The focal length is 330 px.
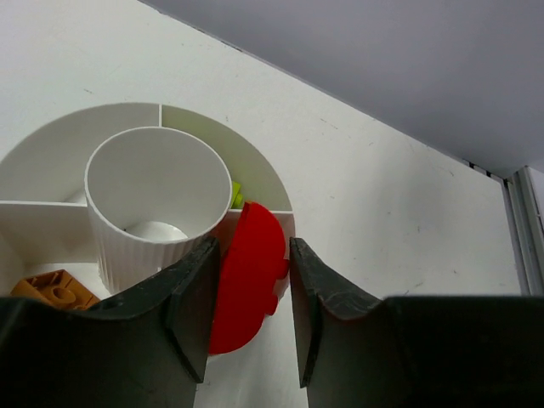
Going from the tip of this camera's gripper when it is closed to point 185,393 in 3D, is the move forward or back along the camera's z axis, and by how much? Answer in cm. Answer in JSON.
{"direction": "back", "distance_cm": 5.9}

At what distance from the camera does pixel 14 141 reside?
260mm

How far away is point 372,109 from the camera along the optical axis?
47.9 centimetres

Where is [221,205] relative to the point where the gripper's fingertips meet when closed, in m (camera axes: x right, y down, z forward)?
(-0.017, -0.018, 0.023)

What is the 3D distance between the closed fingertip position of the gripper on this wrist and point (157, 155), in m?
0.071

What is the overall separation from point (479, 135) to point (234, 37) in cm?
37.4

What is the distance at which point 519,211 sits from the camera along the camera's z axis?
444mm

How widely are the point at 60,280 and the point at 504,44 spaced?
0.493m

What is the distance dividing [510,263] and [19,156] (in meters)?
0.461

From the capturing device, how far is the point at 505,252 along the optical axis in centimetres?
38.4

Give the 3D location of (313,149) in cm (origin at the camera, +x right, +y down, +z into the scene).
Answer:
(5.3, -6.4, 36.9)

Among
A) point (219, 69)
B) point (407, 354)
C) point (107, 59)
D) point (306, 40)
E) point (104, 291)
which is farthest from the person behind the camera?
point (306, 40)

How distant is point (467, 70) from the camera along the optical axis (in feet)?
1.355

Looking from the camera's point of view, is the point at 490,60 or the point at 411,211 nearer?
the point at 411,211

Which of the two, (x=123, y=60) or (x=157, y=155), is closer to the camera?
(x=157, y=155)

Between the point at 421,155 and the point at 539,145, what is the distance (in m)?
0.186

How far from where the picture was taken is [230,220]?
175 millimetres

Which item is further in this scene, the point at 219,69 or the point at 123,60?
the point at 219,69

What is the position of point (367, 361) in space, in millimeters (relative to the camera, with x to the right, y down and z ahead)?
(14, 21, 45)

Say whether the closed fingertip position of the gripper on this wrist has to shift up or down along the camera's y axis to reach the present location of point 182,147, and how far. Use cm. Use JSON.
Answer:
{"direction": "up", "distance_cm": 4.7}

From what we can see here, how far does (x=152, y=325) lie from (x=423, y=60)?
467mm

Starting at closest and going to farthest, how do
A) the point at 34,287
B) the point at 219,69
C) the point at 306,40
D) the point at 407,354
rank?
1. the point at 407,354
2. the point at 34,287
3. the point at 219,69
4. the point at 306,40

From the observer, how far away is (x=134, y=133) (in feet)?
0.512

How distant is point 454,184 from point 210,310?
1.317 feet

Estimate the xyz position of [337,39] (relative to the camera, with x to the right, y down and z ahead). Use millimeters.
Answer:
(93, -216, 427)

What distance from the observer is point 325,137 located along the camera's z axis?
387 mm

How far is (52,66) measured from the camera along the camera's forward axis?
1.021 ft
